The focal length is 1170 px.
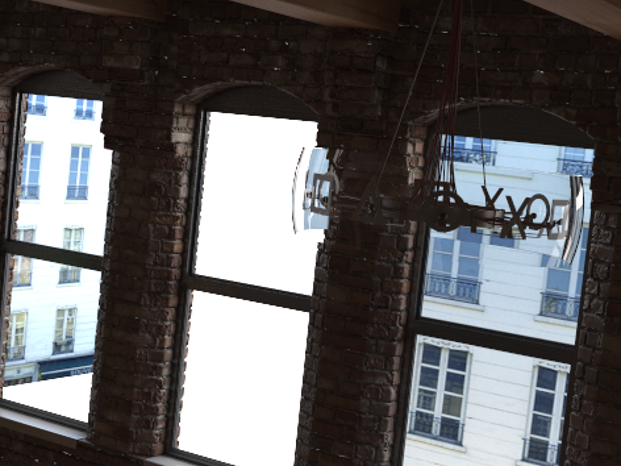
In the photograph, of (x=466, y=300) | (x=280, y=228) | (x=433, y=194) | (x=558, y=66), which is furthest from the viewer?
(x=280, y=228)

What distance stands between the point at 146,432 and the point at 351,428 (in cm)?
139

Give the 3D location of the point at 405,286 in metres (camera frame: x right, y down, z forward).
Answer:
(0.48, 0.27, 5.80)

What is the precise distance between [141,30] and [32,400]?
8.20 feet

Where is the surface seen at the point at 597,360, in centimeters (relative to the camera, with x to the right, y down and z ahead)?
(129, 57, 516)

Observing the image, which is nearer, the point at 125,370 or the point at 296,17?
the point at 296,17

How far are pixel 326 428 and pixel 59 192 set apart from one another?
94.6 inches

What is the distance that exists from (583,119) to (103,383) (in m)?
3.21

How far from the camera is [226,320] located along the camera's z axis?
6497mm

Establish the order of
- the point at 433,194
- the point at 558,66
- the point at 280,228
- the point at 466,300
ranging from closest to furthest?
the point at 433,194
the point at 558,66
the point at 466,300
the point at 280,228

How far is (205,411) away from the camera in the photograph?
6583 mm

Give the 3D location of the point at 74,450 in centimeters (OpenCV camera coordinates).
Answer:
(-138, 128, 690)

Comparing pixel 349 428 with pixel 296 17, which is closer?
pixel 296 17

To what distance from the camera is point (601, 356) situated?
515 cm

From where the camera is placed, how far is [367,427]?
230 inches

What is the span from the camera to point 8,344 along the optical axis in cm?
743

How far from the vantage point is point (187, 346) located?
21.8 ft

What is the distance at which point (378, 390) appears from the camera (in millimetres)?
5824

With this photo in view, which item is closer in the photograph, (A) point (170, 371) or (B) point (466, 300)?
(B) point (466, 300)

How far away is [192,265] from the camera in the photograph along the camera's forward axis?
6640mm

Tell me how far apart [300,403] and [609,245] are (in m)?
1.89

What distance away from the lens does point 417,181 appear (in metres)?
2.84

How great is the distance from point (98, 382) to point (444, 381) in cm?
216
